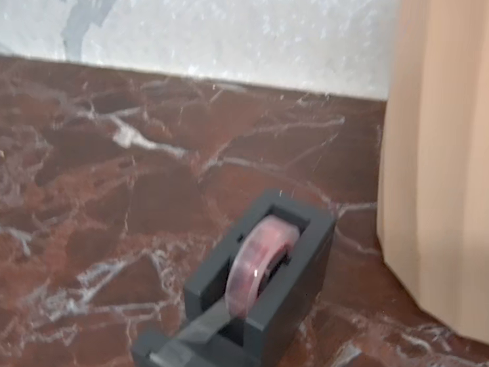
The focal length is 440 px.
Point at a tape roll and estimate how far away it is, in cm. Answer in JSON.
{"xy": [272, 238], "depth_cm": 20.9}
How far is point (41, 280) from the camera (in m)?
0.269
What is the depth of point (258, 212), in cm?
23.0
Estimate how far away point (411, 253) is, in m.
0.242
